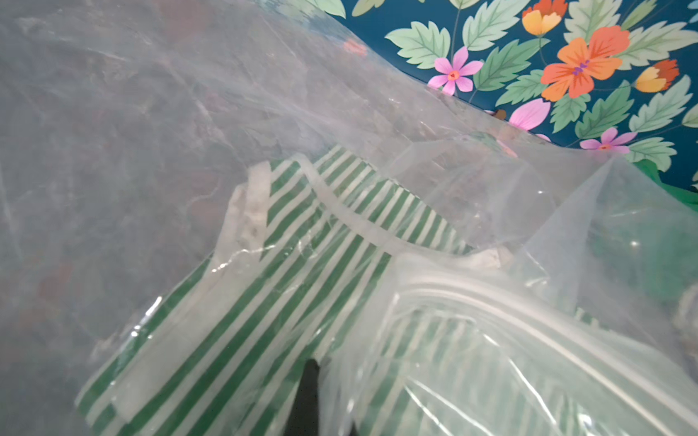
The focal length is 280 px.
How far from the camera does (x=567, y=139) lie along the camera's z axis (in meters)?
0.405

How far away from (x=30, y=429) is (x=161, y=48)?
0.261m

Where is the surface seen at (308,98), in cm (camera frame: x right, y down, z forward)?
(-4.1, -11.1, 27.0)

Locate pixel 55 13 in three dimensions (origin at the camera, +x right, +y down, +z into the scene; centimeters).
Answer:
(-24.8, -16.2, 21.3)

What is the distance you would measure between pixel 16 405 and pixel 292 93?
26.1 centimetres

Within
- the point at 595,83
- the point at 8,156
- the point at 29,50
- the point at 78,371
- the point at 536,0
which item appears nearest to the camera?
the point at 78,371

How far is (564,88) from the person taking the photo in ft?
1.166

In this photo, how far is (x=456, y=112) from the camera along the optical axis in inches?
13.53

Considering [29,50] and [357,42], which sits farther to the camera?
[357,42]

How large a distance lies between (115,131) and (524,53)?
416 mm

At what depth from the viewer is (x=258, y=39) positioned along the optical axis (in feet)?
0.942

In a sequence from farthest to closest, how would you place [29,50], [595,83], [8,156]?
1. [595,83]
2. [29,50]
3. [8,156]

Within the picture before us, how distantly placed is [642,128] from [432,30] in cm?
29.8

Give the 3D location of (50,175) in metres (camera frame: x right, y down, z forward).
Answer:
(-0.189, -0.025, 0.161)

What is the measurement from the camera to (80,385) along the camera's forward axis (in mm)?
129

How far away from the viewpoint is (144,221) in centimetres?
16.9

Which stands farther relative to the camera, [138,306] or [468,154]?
[468,154]

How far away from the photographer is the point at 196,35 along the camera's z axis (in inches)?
10.07

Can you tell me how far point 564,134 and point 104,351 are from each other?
0.526 meters

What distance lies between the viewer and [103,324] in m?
0.141

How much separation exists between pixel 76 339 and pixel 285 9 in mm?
362

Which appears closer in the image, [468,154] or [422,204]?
[422,204]

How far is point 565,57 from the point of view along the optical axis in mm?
331
